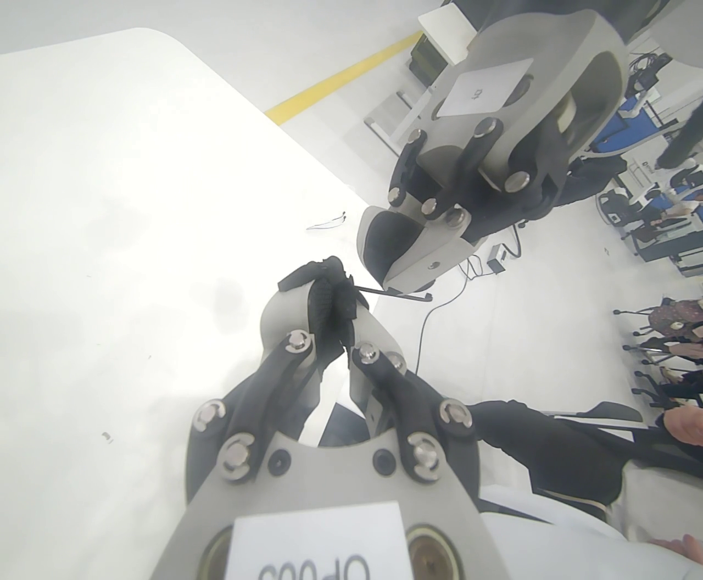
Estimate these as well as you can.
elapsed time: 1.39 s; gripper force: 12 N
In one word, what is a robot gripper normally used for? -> Grasping
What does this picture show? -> Two grey and black robot grippers work at the edge of a white table, one holding a small black object, with people and equipment in the room behind.
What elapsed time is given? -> The elapsed time is 1.39 s.
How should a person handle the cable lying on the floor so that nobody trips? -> Coil it up and move it aside.
Ranking the point at (292, 98) and the table @ (111, 192) by distance from the camera, which comes out farther? Use a full sentence. -> In terms of distance to the camera, between the point at (292, 98) and the table @ (111, 192) the larger belongs to the point at (292, 98).
